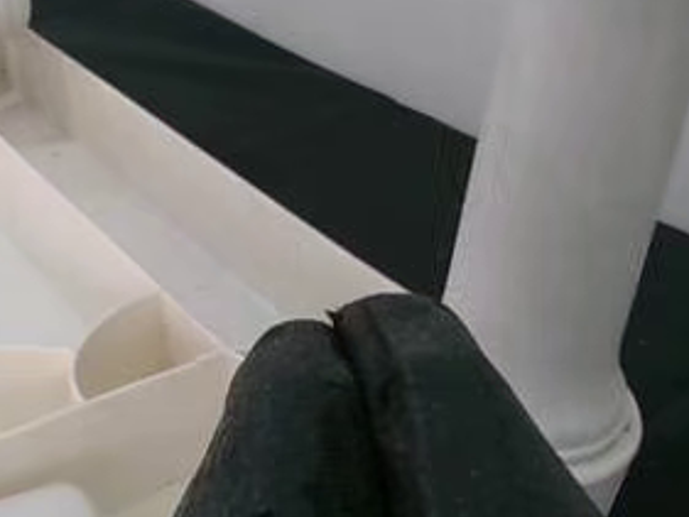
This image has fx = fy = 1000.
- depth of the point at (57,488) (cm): 22.4
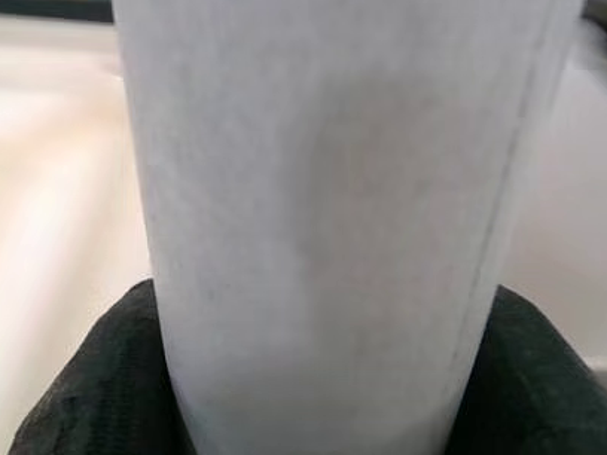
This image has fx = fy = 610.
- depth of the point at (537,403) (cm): 6.3
